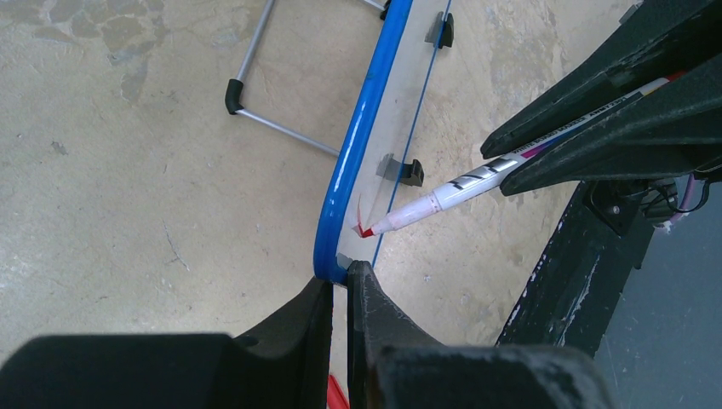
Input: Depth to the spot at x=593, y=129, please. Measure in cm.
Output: about 12 centimeters
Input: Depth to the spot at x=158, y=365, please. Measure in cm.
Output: about 3 centimeters
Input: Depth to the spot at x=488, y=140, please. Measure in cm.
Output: about 14 centimeters
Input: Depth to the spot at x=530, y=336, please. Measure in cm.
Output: about 36 centimeters
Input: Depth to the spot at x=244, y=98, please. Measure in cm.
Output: about 29 centimeters
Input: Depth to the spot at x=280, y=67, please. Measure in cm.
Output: about 30 centimeters
